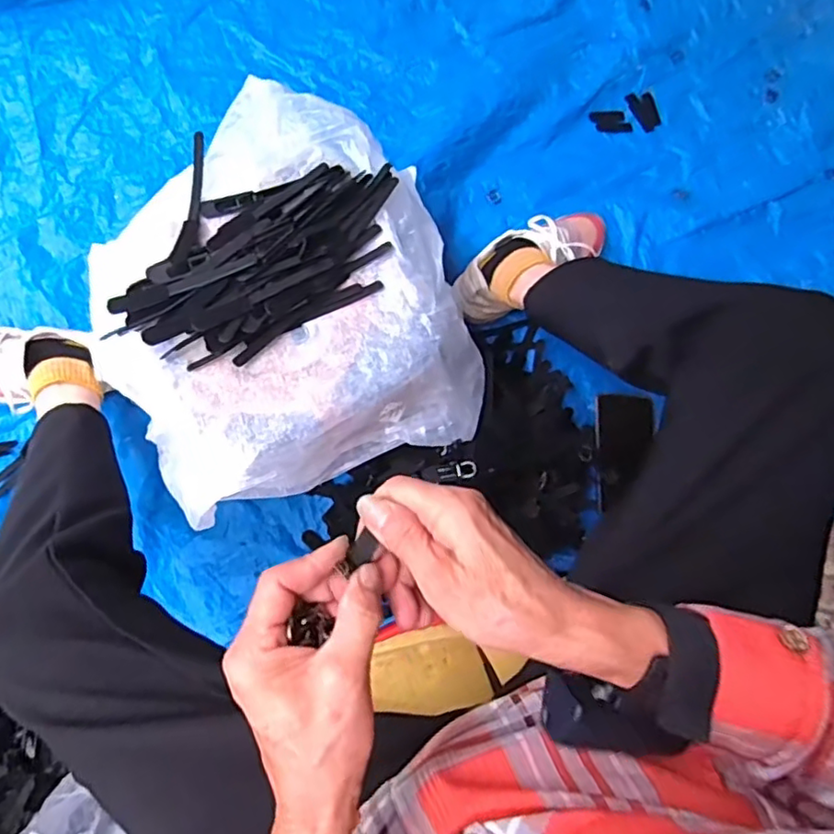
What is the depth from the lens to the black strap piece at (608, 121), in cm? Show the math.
Edge pixels: (592, 124), (630, 122)
Physical size across the view ≈ 5.8 cm
Size in pixels = √((630 - 592)² + (124 - 122)²) = 38 px
Focal length ≈ 610 px
Distance = focal length · physical size / size in pixels = 610 · 5.8 / 38 = 93.1 cm
